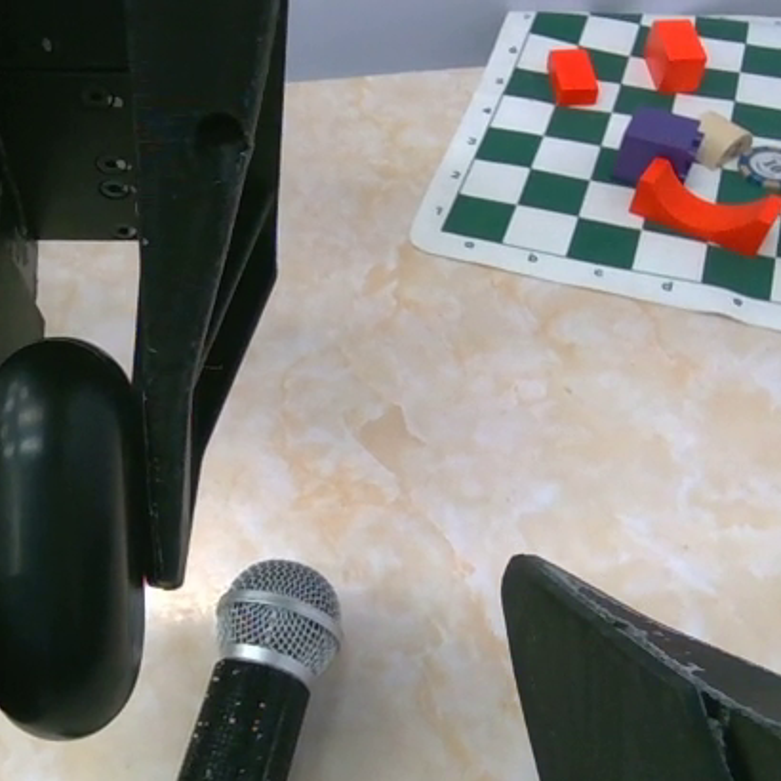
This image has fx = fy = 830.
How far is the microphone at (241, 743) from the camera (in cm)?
30.6
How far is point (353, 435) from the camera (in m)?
0.42
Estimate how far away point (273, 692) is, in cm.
30.5
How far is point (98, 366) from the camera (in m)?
0.13
